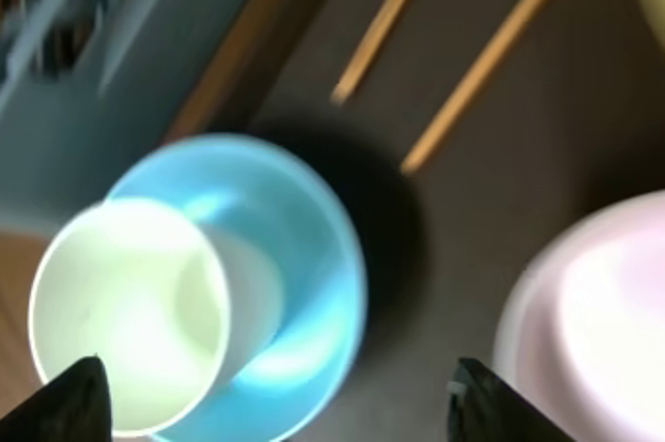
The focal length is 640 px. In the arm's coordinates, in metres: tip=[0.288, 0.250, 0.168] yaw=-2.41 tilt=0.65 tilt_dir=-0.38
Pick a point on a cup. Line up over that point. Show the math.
Cup: at (156, 291)
Going straight down, the gripper lands at: (410, 328)
Error right in the image ≈ -0.071 m
Error up in the image ≈ 0.015 m
Image right, in the arm's axes = (cos(yaw), sin(yaw)) = (cos(-2.41), sin(-2.41)) = (-0.744, -0.668)
Image up, in the arm's axes = (-sin(yaw), cos(yaw)) = (0.668, -0.744)
Move = error right × image right + error up × image up = -0.071 × (-0.744, -0.668) + 0.015 × (0.668, -0.744) = (0.063, 0.036) m
Goal = tip + move = (0.288, 0.250) + (0.063, 0.036) = (0.351, 0.286) m
Distance to move = √(0.063² + 0.036²) = 0.073 m
Lined up to begin with (within 0.02 m)? 0.073 ≥ 0.02, so no
